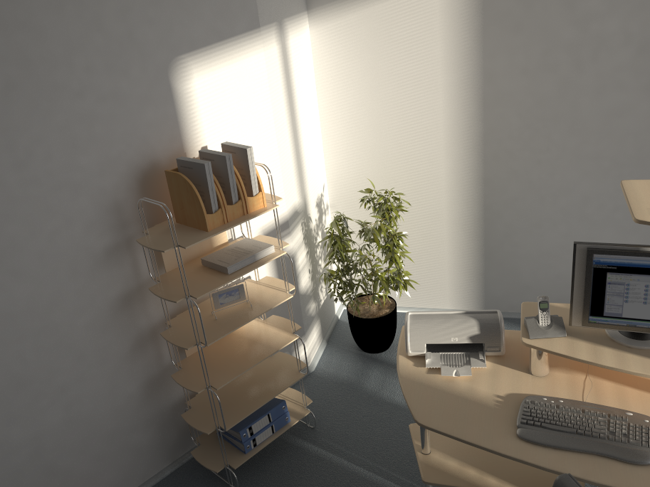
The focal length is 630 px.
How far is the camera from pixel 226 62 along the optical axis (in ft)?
10.3

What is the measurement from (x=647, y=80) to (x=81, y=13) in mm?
2986

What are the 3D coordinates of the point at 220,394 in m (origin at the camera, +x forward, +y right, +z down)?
(3.35, -0.56, 0.81)

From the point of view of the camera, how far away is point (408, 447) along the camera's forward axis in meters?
3.38

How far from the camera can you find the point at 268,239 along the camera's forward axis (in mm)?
3284

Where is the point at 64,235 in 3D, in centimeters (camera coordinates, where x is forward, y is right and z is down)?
(271, -113, -3)

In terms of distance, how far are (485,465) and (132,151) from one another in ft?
7.00

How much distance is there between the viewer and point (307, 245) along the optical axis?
402cm

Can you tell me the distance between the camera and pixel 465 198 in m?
4.17

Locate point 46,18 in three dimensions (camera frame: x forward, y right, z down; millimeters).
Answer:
(2468, -1098, -890)

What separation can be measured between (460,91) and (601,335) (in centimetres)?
185

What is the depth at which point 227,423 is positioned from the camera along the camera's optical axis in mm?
3131

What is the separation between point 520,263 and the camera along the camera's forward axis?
4.26 metres

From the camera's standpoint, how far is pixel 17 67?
2.43 meters

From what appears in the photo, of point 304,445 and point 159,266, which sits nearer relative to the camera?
point 159,266

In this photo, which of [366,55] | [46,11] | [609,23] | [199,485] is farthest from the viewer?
[366,55]

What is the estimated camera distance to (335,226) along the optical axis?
3711mm

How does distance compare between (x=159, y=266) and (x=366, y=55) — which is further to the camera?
(x=366, y=55)

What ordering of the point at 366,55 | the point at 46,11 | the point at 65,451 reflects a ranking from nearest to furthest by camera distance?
the point at 46,11, the point at 65,451, the point at 366,55

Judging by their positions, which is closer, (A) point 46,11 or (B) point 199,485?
(A) point 46,11

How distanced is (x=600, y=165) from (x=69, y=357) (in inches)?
124

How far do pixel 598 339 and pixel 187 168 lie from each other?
189 cm

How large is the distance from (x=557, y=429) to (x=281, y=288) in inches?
59.9
